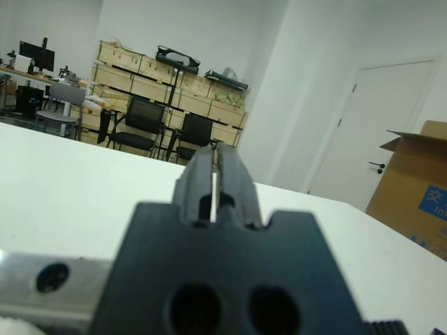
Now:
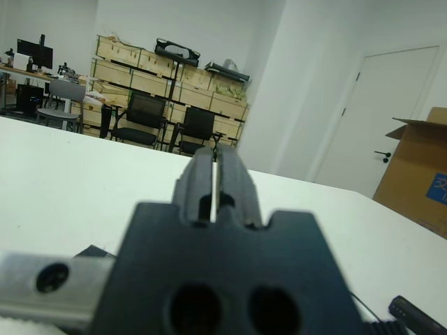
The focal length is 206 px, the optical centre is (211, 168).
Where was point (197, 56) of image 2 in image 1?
[197, 64]
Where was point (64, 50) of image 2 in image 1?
[66, 53]
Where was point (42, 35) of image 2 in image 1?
[45, 38]
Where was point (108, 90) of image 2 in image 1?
[108, 94]
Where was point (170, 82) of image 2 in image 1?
[169, 88]
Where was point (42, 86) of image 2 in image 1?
[43, 88]
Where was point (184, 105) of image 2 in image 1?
[183, 112]
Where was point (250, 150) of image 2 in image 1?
[247, 157]
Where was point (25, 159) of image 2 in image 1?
[22, 165]
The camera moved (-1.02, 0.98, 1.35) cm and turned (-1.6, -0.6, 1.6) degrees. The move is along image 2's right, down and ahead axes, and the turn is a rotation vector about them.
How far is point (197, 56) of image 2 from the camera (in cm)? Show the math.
In image 1: (197, 64)
Lens distortion: small
Without the rotation = (197, 64) rotated by (1.6, 0.6, -1.6) degrees = (196, 57)
Shift in x = 196 - 197 = -1 px, too small to triangulate
Depth: about 255.3 cm
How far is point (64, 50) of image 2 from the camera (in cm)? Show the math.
In image 1: (66, 53)
Lens distortion: small
Without the rotation = (66, 53) rotated by (1.6, 0.6, -1.6) degrees = (64, 50)
Shift in x = 64 - 64 = 0 px, too small to triangulate
Depth: about 309.1 cm
